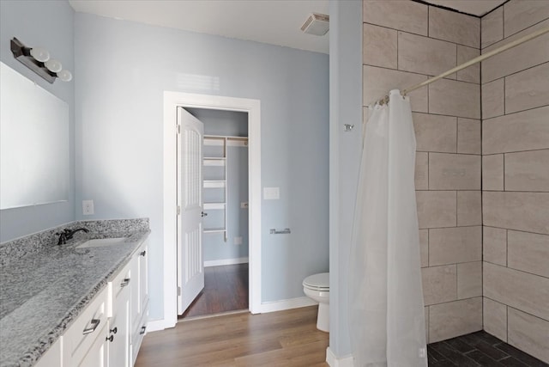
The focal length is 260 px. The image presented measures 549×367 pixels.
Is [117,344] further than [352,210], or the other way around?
[352,210]

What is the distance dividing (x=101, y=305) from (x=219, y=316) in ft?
5.09

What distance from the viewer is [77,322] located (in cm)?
86

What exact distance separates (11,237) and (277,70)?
7.59 feet

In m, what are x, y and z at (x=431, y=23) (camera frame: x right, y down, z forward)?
(1.17, -1.19, 1.95)

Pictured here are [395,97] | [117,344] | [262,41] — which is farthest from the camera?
[262,41]

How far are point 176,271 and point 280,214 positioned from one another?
1.08m

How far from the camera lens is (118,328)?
4.36 feet

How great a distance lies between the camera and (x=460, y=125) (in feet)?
6.63

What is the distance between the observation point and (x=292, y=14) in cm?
211

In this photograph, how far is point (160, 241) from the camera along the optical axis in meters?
2.27

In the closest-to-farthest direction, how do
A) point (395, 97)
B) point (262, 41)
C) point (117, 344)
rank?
point (117, 344)
point (395, 97)
point (262, 41)

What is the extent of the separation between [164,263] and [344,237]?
1553mm

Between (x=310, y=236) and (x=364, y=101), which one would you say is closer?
(x=364, y=101)

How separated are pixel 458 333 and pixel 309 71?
8.57 feet

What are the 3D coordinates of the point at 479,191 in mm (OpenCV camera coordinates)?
(1634, 61, 2084)

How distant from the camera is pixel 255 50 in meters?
2.52

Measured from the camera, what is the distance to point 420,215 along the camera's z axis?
1.91 m

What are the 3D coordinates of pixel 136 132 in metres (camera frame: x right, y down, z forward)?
(-1.16, -0.43, 2.21)

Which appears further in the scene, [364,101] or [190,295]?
[190,295]

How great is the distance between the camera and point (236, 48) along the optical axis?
2.46 metres

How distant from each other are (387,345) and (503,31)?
7.82ft

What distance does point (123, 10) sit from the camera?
81.6 inches
